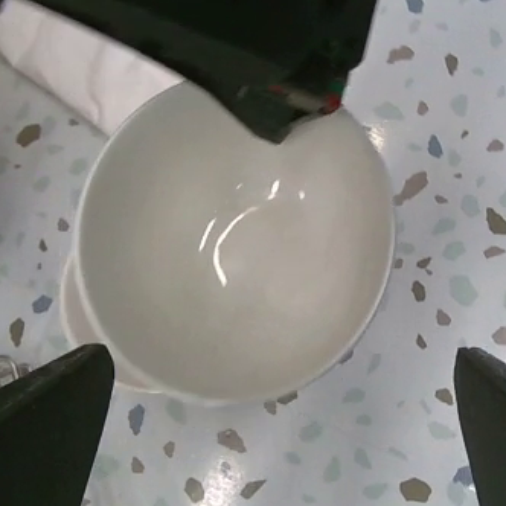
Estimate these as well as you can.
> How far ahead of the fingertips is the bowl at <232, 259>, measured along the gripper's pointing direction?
92 mm
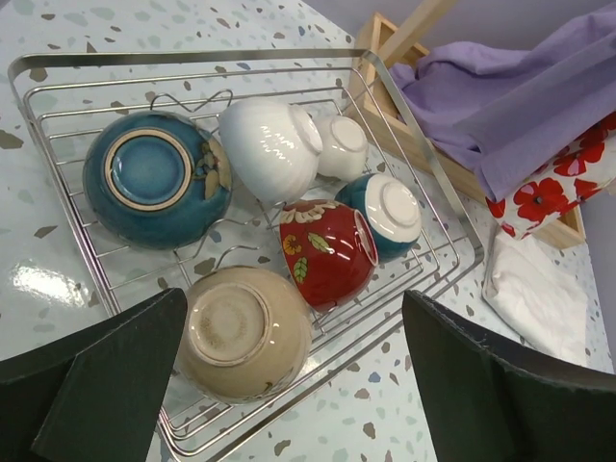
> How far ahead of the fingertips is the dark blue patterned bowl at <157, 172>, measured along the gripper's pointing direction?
139 mm
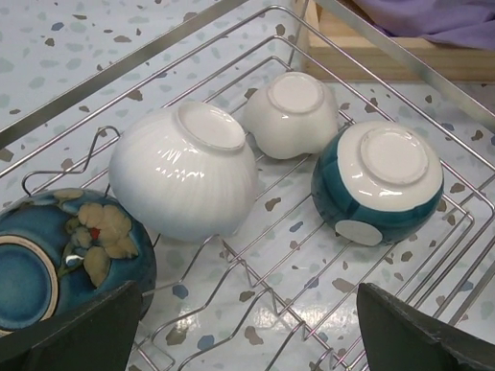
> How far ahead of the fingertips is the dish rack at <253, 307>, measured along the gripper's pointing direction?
92 mm
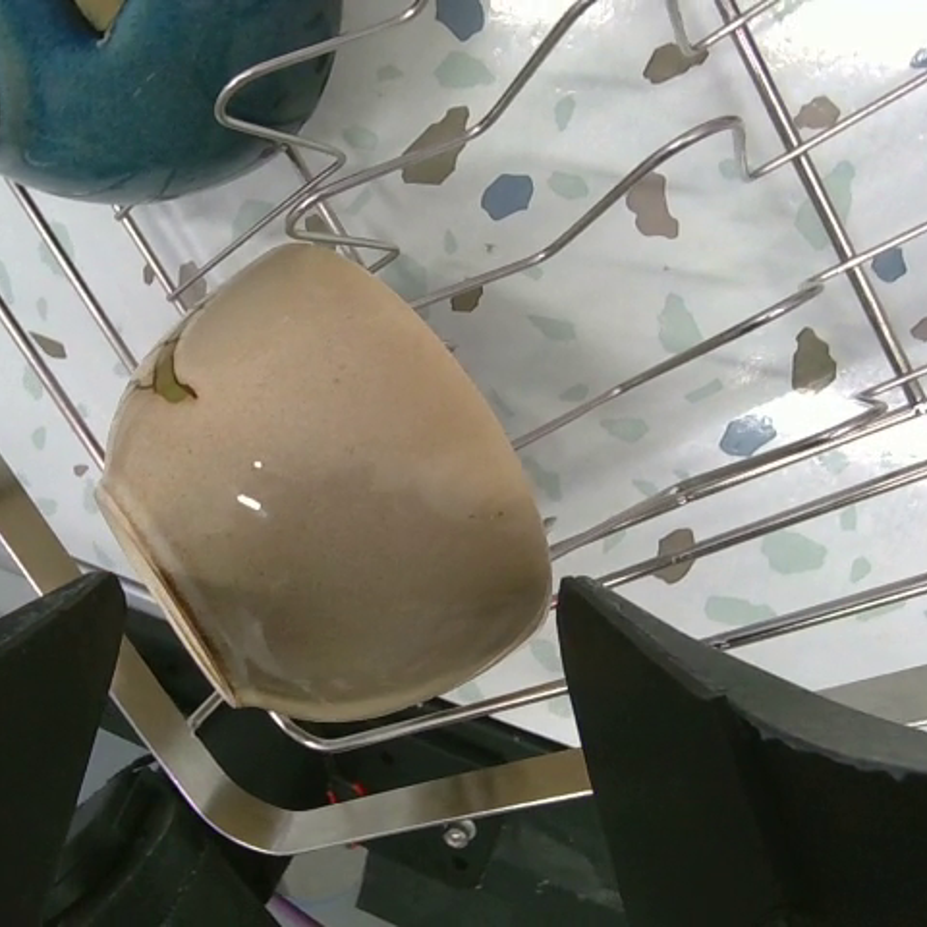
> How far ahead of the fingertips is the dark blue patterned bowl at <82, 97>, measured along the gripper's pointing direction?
67 mm
